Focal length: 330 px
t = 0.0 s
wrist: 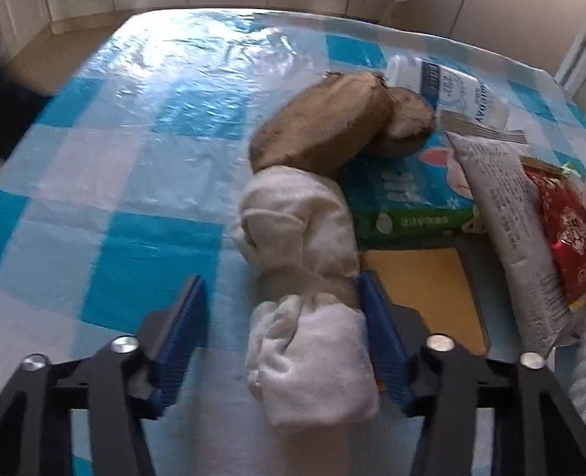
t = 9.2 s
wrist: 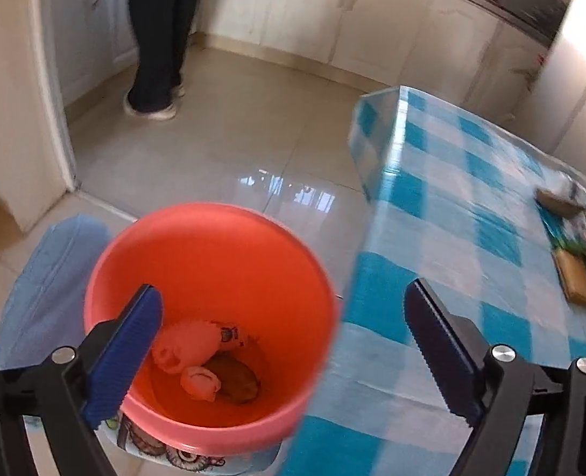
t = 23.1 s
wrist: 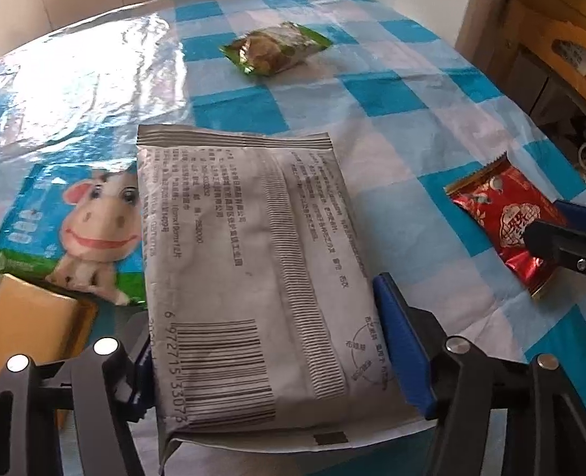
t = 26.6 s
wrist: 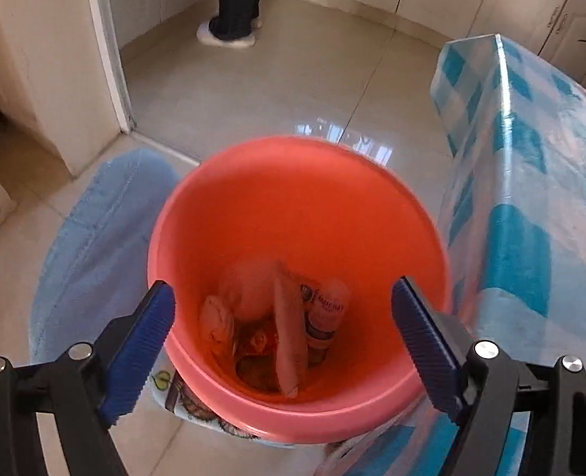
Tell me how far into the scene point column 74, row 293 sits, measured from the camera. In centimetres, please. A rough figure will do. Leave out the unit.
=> 22
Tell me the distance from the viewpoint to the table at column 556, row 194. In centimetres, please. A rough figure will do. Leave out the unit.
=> 17
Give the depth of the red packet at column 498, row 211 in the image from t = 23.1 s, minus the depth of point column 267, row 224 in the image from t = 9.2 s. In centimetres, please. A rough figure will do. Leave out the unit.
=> -17
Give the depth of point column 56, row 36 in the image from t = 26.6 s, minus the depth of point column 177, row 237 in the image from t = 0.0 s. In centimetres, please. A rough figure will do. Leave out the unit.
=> 34
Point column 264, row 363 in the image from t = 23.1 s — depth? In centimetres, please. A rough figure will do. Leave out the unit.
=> 9
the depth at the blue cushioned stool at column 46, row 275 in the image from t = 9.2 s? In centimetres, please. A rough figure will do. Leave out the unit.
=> 25
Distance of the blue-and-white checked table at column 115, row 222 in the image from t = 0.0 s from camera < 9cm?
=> nope
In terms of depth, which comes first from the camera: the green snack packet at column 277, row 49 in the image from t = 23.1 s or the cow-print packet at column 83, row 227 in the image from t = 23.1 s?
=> cow-print packet
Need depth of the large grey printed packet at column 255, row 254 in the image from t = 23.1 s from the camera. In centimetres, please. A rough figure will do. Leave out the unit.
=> 11
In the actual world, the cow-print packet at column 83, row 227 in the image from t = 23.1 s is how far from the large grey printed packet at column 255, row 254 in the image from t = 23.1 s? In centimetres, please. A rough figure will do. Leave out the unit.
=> 8
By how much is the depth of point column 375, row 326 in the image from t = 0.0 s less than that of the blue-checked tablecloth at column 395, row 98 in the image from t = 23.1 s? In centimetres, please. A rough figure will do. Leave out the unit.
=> 12
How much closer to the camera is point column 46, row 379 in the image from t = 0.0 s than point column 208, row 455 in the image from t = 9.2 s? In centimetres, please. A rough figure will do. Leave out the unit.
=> 13
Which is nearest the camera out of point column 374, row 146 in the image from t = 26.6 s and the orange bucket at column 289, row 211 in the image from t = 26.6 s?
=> orange bucket at column 289, row 211 in the image from t = 26.6 s
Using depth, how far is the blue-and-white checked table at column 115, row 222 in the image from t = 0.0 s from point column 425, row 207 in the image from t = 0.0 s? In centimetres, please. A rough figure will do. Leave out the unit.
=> 15
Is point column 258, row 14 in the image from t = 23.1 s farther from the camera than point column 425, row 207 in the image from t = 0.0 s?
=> yep
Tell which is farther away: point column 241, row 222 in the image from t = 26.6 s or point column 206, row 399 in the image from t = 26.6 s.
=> point column 241, row 222 in the image from t = 26.6 s
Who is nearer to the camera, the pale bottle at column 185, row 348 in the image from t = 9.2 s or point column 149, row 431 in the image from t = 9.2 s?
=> point column 149, row 431 in the image from t = 9.2 s
